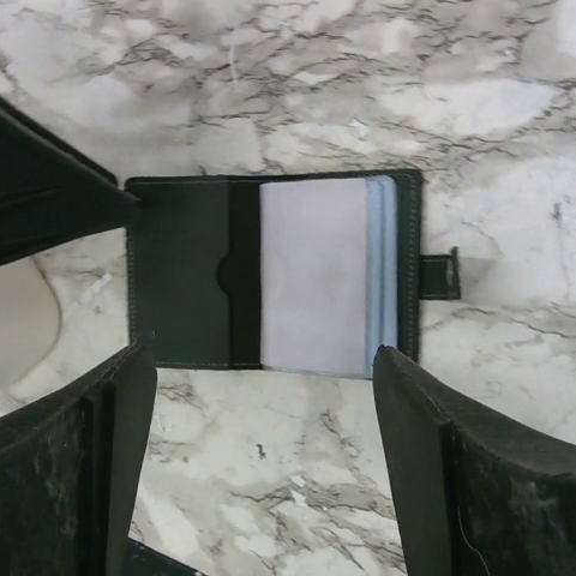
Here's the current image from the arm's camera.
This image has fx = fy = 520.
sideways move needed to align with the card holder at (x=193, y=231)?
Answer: Left by 0.041 m.
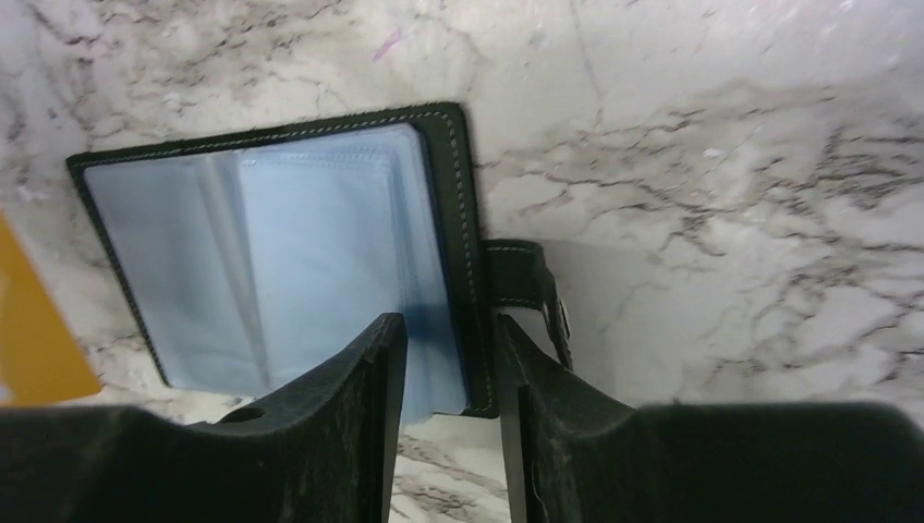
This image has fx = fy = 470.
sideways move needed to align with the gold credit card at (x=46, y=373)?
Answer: Left by 0.122 m.
